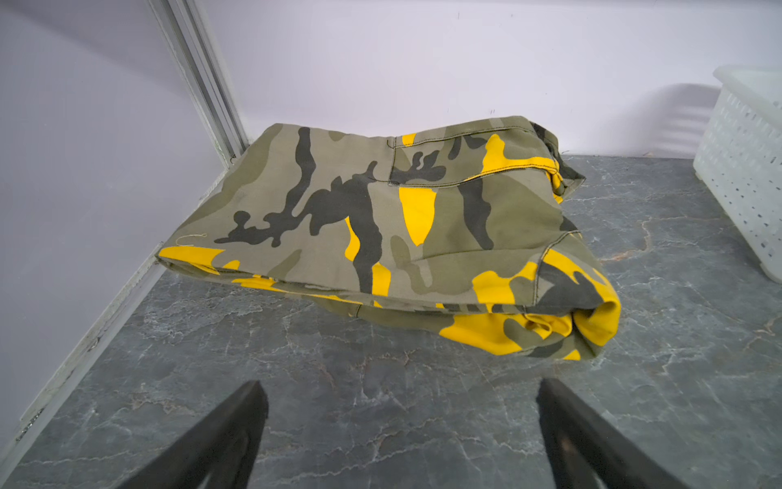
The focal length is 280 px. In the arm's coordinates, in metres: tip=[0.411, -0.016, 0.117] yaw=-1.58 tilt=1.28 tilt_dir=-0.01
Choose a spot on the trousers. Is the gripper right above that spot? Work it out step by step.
Trousers: pixel (381, 236)
Where the gripper would land: (393, 466)
Gap right in the picture ≈ -0.009 m
Gap up in the picture ≈ 0.147 m
Picture right, in the arm's axes = (cos(yaw), sin(yaw)) = (cos(-1.58), sin(-1.58)) = (-0.009, -1.000)
Picture up, in the arm's axes = (-sin(yaw), cos(yaw)) = (1.000, -0.009)
Move = gap right · picture right + gap up · picture up = -0.009 · (-0.009, -1.000) + 0.147 · (1.000, -0.009) = (0.147, 0.008) m
New position = tip + move = (0.411, -0.016) + (0.147, 0.008) = (0.558, -0.008) m
Distance to move = √(0.147² + 0.008²) = 0.147 m
Lined up (within 0.02 m)? 0.147 ≥ 0.02, so no
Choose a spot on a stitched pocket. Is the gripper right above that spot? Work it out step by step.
Stitched pocket: pixel (465, 161)
Where the gripper would land: (393, 466)
Gap right in the picture ≈ 0.078 m
Gap up in the picture ≈ 0.226 m
Picture right, in the arm's axes = (cos(yaw), sin(yaw)) = (cos(-1.58), sin(-1.58)) = (-0.009, -1.000)
Picture up, in the arm's axes = (-sin(yaw), cos(yaw)) = (1.000, -0.009)
Move = gap right · picture right + gap up · picture up = 0.078 · (-0.009, -1.000) + 0.226 · (1.000, -0.009) = (0.225, -0.080) m
New position = tip + move = (0.411, -0.016) + (0.225, -0.080) = (0.636, -0.096) m
Distance to move = √(0.225² + (-0.080)²) = 0.239 m
Lined up (within 0.02 m)? 0.239 ≥ 0.02, so no
